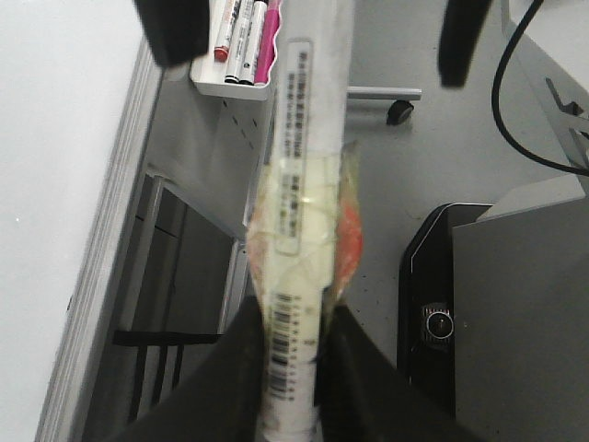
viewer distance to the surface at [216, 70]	47.5cm
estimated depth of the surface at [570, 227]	50.5cm
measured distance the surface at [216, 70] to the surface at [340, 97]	41.3cm
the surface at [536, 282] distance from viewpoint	56.5cm
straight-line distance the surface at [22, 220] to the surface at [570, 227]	51.9cm
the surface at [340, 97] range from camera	8.9cm
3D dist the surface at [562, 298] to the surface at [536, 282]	5.2cm
